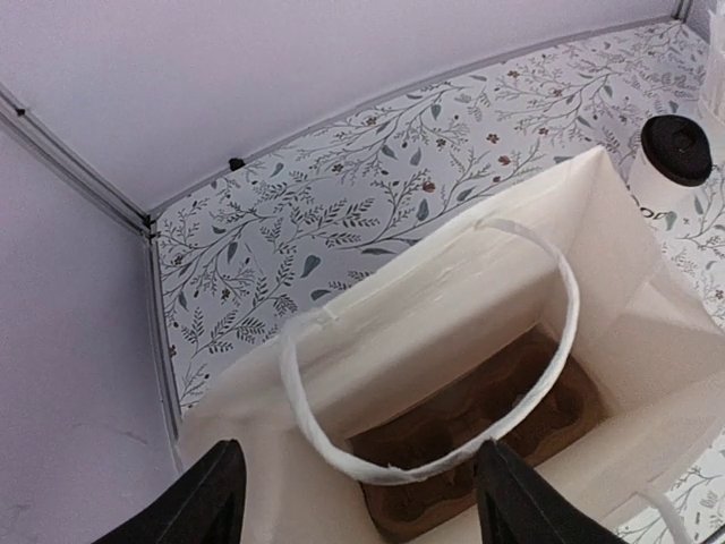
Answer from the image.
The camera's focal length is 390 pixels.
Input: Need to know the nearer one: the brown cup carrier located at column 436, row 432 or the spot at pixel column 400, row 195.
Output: The brown cup carrier located at column 436, row 432.
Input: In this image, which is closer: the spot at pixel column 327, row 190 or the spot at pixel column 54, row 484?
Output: The spot at pixel column 54, row 484.
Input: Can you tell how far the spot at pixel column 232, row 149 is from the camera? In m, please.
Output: 0.556 m.
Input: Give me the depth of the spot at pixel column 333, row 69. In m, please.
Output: 0.495 m.
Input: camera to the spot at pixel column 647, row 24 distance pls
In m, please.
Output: 0.513 m.
